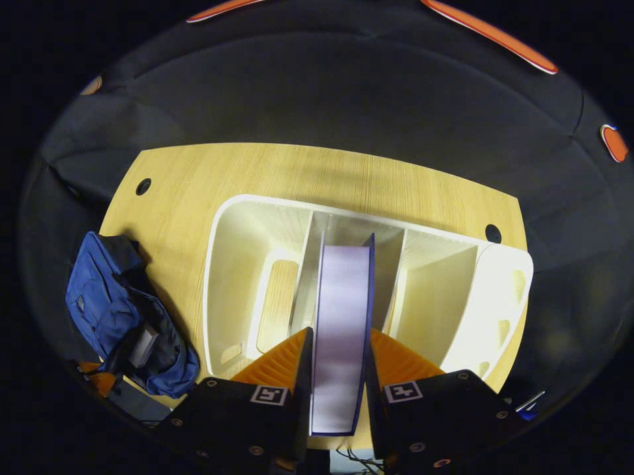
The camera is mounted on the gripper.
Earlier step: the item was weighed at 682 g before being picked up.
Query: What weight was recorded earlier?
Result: The recorded weight was 682 g.
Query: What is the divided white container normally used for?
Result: It is normally used for holding and organizing items in separate compartments.
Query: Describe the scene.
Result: A gripper with orange fingers holds a thick, flat object with pale edges and a dark blue cover over a white divided container. The container sits on a light wooden table, with a blue bag at the left. Dark fabric with some orange trim surrounds the table.
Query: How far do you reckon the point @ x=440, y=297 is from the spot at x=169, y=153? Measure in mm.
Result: ~655mm
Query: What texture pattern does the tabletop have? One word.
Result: Woodgrain
